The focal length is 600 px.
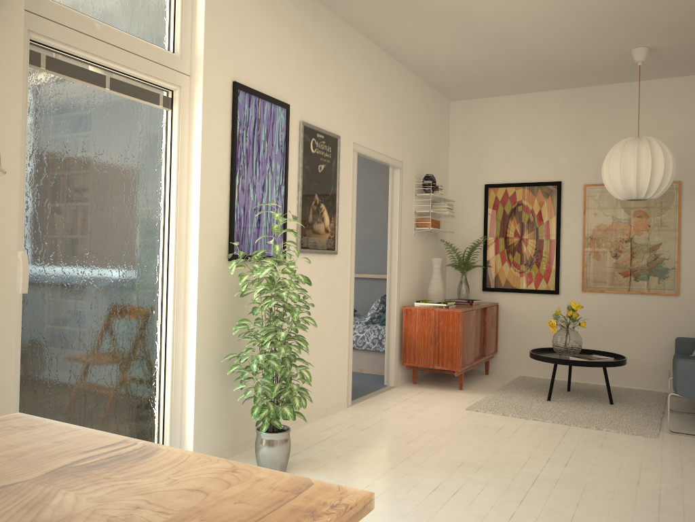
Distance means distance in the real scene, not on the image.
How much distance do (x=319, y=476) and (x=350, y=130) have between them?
101 inches

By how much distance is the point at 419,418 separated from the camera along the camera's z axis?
4.35m

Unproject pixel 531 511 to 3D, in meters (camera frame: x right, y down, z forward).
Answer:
(0.84, 1.16, 2.74)

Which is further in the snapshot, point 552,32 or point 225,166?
point 552,32

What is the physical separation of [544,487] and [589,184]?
3686 millimetres

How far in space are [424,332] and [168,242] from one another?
2850 millimetres

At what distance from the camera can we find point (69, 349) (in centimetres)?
261

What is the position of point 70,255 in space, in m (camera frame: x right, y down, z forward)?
(-1.20, -0.01, 2.60)

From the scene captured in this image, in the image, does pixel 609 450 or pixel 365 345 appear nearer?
pixel 609 450

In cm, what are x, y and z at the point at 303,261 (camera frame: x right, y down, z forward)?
(-30, 3, 403)

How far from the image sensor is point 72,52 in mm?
2579

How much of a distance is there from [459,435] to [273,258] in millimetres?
1773

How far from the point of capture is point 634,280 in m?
5.70

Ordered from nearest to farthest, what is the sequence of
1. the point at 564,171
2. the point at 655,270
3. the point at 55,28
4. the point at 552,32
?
the point at 55,28 → the point at 552,32 → the point at 655,270 → the point at 564,171

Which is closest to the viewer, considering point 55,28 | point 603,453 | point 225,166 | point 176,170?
point 55,28

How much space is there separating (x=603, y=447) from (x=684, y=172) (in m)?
3.05

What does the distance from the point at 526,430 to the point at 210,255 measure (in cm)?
244

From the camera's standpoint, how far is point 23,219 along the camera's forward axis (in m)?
2.38

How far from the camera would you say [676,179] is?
219 inches

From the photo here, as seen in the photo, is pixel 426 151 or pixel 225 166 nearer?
pixel 225 166

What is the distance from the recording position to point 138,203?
9.62ft

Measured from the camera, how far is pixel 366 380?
18.6ft

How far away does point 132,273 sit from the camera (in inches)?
114
